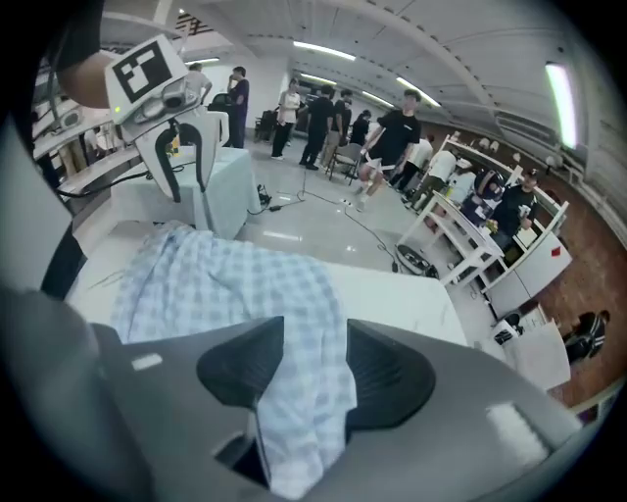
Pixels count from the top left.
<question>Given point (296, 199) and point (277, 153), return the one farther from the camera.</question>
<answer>Point (277, 153).</answer>
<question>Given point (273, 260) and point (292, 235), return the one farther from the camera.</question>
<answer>Point (292, 235).</answer>
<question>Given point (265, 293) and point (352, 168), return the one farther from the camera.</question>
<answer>Point (352, 168).</answer>
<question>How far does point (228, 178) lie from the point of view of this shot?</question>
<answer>0.67 metres.</answer>
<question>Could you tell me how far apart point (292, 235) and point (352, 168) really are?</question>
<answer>2.48 metres.</answer>
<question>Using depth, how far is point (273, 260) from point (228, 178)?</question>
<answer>0.71 metres.</answer>
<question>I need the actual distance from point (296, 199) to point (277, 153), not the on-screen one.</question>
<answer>1.70 metres.</answer>
